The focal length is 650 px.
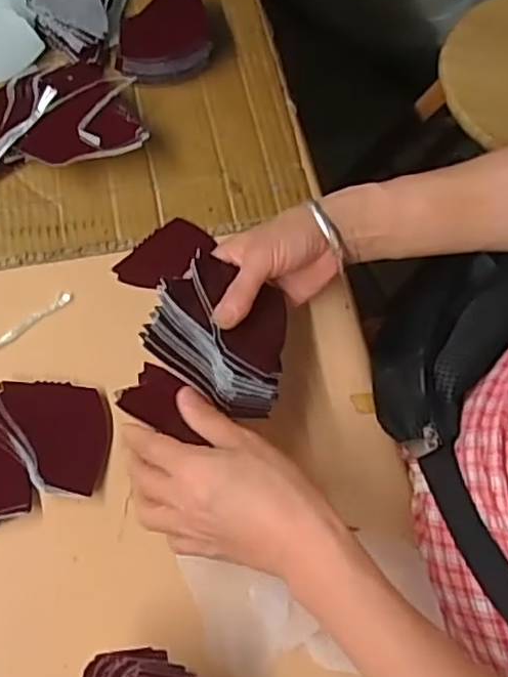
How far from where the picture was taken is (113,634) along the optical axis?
46.2cm

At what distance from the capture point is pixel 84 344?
51.1cm

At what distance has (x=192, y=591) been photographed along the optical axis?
0.48 meters

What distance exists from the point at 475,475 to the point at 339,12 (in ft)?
4.54

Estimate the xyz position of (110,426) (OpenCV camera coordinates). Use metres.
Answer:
(-0.113, 0.066, 0.497)

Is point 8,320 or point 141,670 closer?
point 141,670

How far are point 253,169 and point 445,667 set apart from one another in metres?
0.39

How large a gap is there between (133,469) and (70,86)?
1.138ft

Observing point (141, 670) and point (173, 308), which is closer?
point (141, 670)

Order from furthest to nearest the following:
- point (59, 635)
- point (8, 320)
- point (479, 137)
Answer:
1. point (479, 137)
2. point (8, 320)
3. point (59, 635)

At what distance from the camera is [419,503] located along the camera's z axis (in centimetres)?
48.7

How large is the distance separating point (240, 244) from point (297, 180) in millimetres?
124

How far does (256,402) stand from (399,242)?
151 millimetres

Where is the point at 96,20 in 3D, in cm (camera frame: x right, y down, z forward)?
(-14.6, -29.9, 56.5)

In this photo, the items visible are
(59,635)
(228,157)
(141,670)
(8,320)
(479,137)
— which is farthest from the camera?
(479,137)

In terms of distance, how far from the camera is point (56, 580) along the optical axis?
46.1 cm

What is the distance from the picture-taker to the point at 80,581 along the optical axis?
0.46 meters

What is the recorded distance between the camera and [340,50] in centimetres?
156.7

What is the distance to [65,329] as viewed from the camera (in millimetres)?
510

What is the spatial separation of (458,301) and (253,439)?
18.8 centimetres

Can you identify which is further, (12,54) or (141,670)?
(12,54)

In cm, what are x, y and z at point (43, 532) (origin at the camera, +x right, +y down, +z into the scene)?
(-15.3, 13.7, 46.5)

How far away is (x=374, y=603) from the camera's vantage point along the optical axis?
0.36m
